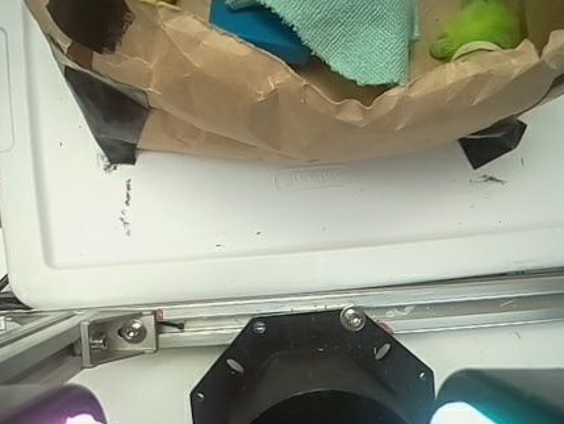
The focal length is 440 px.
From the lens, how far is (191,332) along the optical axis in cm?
26.1

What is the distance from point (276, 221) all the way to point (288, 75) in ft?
0.430

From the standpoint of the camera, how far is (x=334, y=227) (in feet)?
0.852

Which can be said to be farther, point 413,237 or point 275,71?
point 413,237

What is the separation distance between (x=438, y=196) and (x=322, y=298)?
0.090 m

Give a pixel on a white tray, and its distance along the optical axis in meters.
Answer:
(293, 228), 0.261 meters

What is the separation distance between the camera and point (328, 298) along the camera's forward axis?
0.256m

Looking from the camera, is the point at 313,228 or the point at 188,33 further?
the point at 313,228

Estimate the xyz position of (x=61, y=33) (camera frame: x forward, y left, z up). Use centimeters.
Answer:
(15.3, 7.9, 6.4)

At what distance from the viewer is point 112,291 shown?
260 mm

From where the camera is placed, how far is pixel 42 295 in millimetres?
261

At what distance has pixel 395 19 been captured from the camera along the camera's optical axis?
22.4 cm

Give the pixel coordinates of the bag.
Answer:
(293, 95)

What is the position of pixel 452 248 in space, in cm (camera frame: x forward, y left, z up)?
(25.5, -10.0, -2.1)

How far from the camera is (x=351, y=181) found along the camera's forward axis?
0.261 m

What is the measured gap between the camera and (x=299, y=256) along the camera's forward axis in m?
0.258

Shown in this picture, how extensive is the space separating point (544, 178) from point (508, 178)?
0.022 metres

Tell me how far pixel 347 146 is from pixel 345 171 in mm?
100

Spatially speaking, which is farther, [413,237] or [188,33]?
[413,237]
